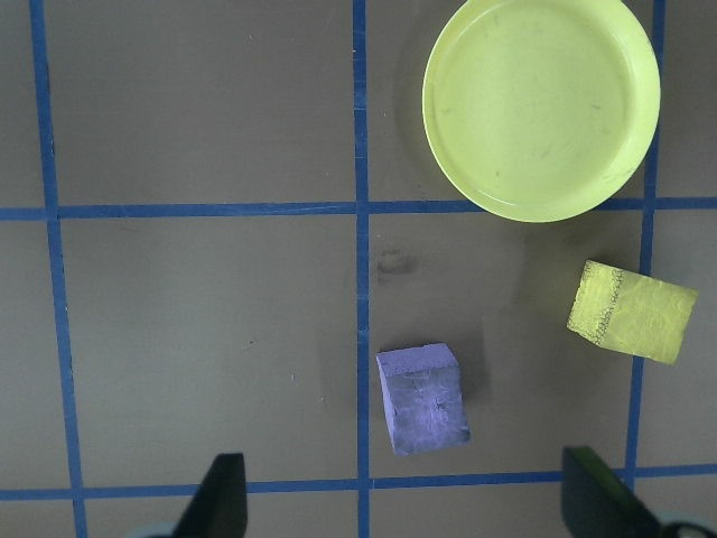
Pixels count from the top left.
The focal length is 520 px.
Q: Give your best guess for how wide the block @ column 424, row 411 is. (in meters) Digits only.
A: 0.057
Q: Please estimate how far the block @ column 424, row 411 lies from the whole yellow plate @ column 541, row 89. (in meters) Digits only.
A: 0.264
Q: Guess how far the block @ column 424, row 411 is from the lens. (in meters) Digits only.
A: 0.379
Q: How much distance separates the camera from the whole yellow plate @ column 541, row 89 in meters? Digits only.
A: 0.404
